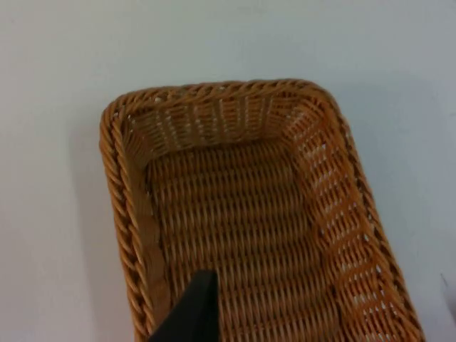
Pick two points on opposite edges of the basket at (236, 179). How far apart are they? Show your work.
Physical size ≈ 18.5 cm
Edge pixels: (115, 220), (374, 208)
Apparent size = √((374 − 115)² + (220 − 208)²) = 259 px
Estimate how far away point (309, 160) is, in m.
0.37
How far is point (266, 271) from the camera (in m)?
0.34
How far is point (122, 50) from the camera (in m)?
0.41
